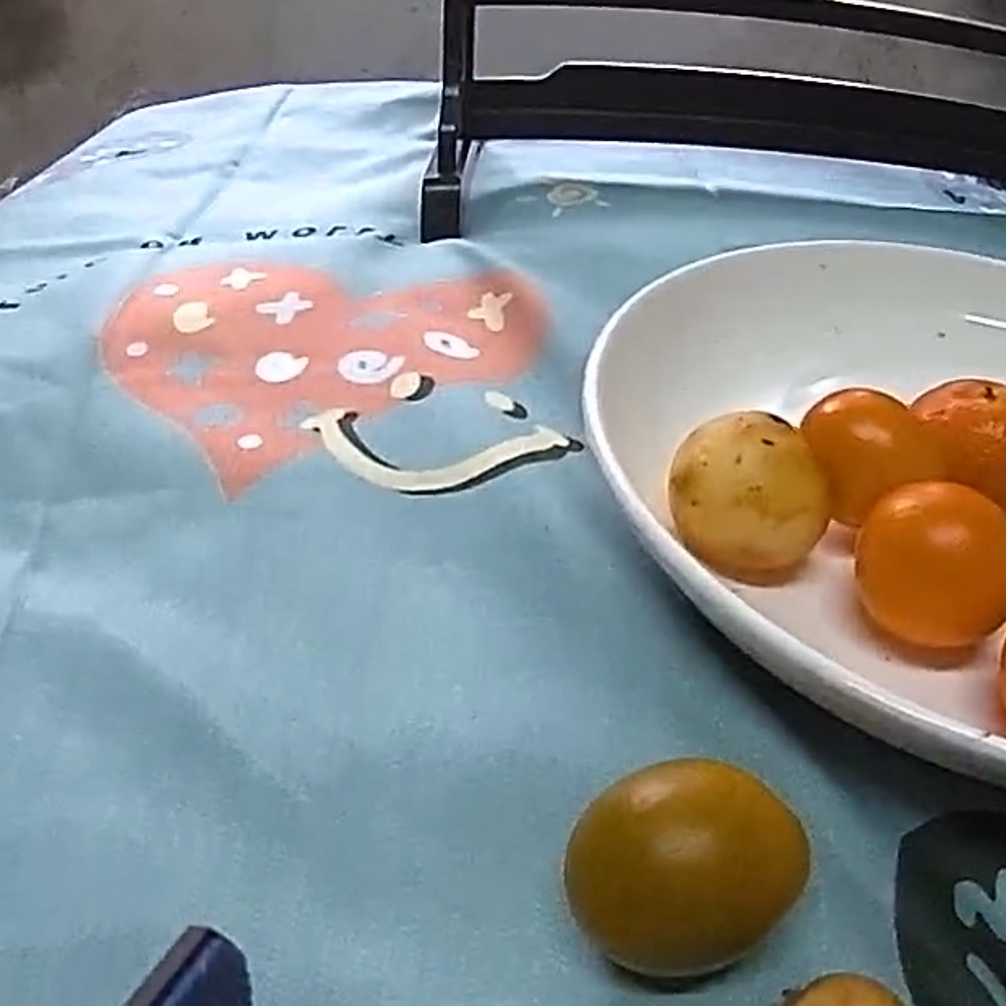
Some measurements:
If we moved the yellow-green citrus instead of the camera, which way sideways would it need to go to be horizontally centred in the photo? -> left
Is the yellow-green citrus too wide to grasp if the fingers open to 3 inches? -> no
